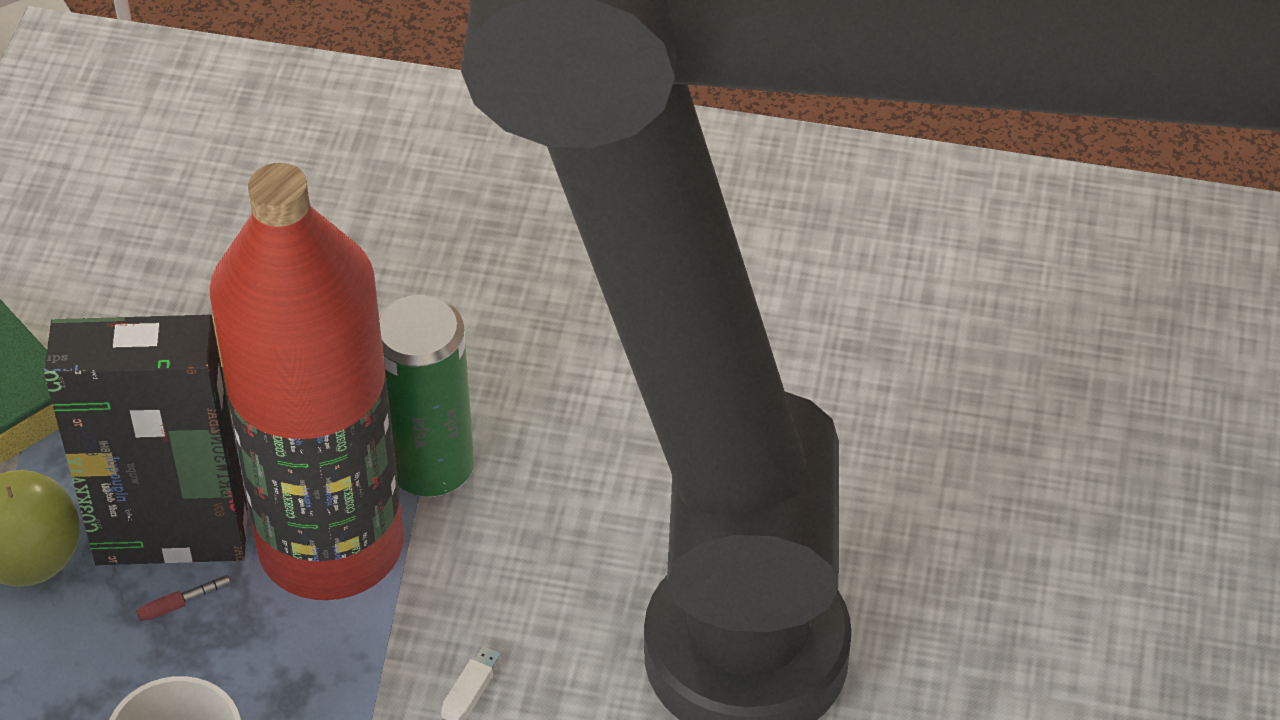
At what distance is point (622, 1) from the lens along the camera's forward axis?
1119 millimetres

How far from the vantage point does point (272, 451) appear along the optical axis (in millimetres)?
1491

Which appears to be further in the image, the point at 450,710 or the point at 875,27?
the point at 450,710

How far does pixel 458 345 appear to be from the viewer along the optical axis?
5.093 feet

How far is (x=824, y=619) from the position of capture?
154.8cm

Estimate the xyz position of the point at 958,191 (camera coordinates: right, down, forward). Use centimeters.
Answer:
(21.3, -11.2, 180.8)

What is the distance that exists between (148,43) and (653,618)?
61.8 cm

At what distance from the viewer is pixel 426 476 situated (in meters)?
1.62

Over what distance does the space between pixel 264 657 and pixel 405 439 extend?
151 mm

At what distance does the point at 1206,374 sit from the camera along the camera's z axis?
1708 mm

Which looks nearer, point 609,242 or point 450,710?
point 609,242

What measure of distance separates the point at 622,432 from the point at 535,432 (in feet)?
0.18

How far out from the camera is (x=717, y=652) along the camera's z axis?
4.974ft

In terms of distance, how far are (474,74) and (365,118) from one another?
0.71 m

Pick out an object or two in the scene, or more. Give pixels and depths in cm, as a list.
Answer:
- plug (179, 599): 158.6 cm
- can (428, 394): 156.4 cm

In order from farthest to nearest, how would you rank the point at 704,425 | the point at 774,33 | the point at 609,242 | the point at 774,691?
1. the point at 774,691
2. the point at 704,425
3. the point at 609,242
4. the point at 774,33

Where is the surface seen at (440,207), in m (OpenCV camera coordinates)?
(-0.132, -0.101, 1.798)

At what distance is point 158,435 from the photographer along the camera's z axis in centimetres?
151.8
